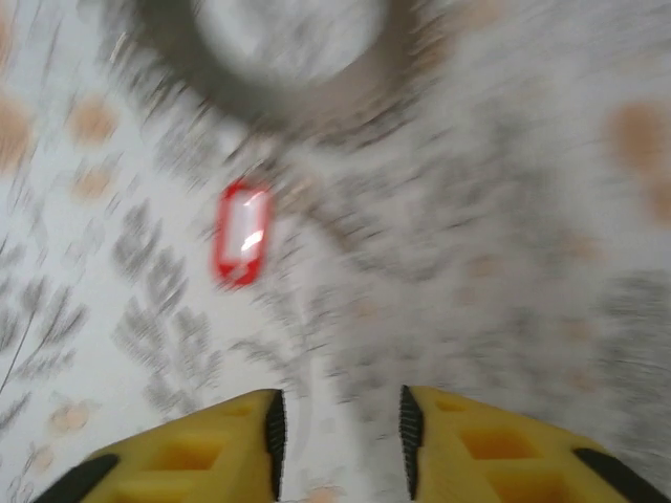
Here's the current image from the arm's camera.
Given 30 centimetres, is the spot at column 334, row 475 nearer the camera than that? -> yep
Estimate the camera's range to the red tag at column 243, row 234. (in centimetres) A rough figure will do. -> 19 centimetres
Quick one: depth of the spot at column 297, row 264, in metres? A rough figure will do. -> 0.19 metres
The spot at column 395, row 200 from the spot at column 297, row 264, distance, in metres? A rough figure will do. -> 0.06 metres
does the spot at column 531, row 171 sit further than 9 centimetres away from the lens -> yep
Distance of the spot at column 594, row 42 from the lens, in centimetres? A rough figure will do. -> 23 centimetres
